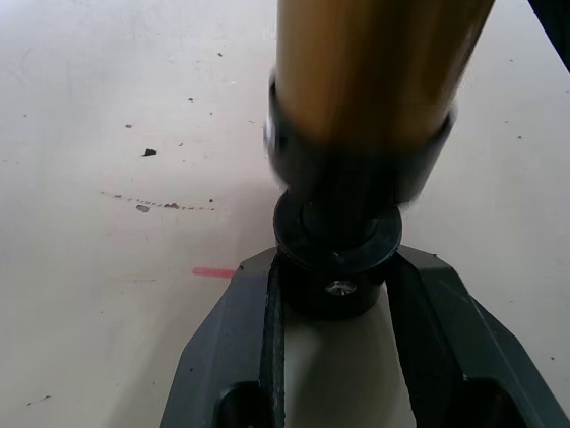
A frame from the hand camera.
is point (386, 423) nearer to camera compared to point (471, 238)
yes
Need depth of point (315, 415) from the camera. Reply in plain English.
Point (315, 415) sits about 8.5 cm away.
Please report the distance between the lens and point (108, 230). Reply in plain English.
Around 11.3 cm.
